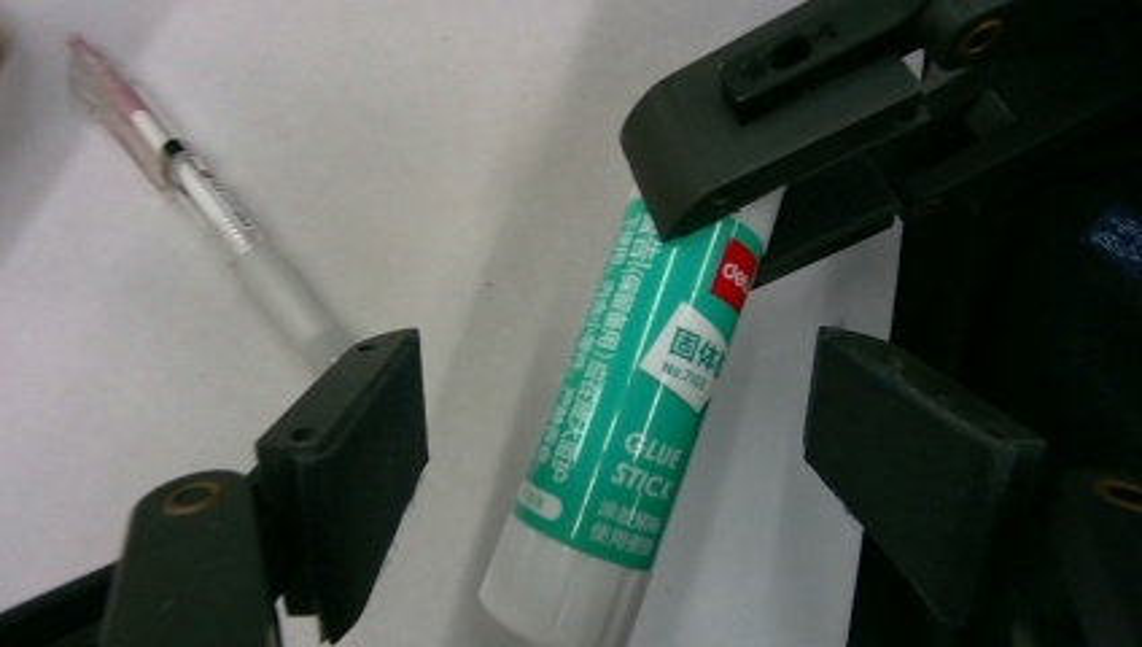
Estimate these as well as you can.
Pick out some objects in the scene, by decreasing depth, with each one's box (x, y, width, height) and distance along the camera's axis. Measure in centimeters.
- clear plastic pen: [67, 35, 283, 337], 16.8 cm
- green glue stick: [479, 189, 305, 458], 8.3 cm

